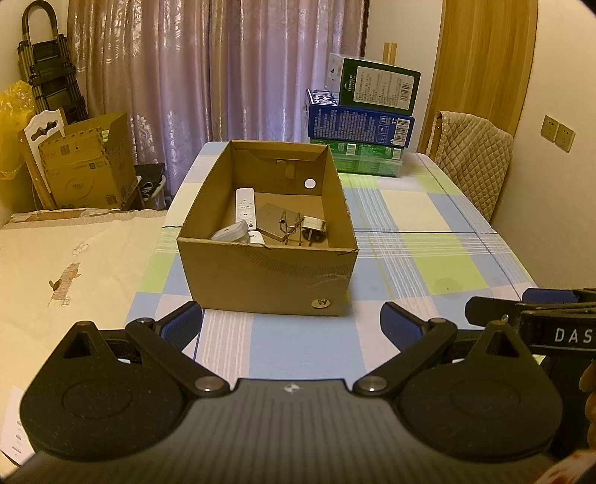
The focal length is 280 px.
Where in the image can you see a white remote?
[244,205]

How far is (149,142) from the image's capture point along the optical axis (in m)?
1.62

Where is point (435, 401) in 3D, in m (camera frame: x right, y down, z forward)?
(0.032, 0.037, 0.049)

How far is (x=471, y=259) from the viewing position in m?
0.50

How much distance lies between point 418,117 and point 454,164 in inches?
8.76

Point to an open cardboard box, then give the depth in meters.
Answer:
(260,276), 0.333 meters

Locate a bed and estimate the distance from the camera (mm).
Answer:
(63, 268), 745 mm

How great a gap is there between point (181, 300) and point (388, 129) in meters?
0.63

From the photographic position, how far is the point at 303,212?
23.28 inches

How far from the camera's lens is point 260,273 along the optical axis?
33.2cm

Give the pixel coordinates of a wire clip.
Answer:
(291, 226)

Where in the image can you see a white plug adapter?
[314,225]

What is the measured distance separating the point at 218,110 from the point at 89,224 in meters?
0.98

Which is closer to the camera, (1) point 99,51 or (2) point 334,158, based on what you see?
(2) point 334,158

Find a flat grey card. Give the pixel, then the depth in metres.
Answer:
(270, 219), 0.555 metres

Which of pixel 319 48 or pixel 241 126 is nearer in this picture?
pixel 319 48

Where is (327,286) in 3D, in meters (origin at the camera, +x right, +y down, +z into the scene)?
(0.045, 0.063, 0.345)

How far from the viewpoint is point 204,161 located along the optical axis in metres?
0.76

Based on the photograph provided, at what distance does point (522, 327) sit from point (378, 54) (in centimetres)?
145.8

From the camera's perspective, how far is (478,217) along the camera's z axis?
634 millimetres

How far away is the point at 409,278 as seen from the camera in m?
0.46

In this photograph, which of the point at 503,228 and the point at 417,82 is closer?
the point at 417,82

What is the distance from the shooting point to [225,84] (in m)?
1.41
